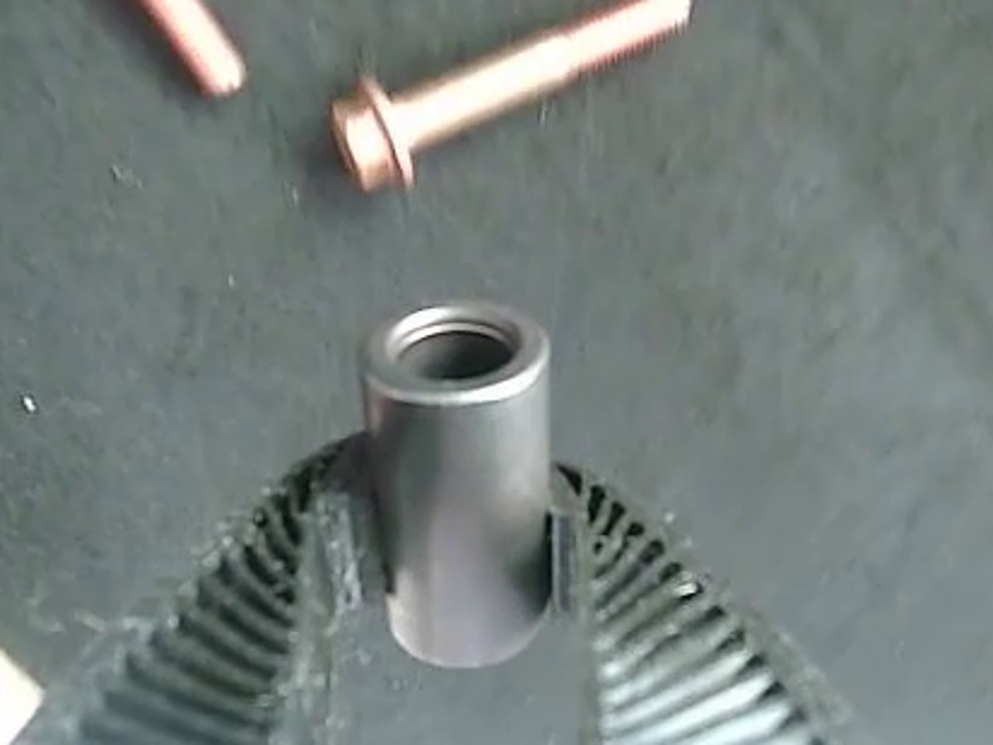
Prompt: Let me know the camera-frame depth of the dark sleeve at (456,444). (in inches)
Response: Its depth is about 4.2 inches.

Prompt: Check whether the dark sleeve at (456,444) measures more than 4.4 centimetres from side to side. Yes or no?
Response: No.

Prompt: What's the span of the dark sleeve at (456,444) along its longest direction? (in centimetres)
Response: About 4.0 centimetres, I think.

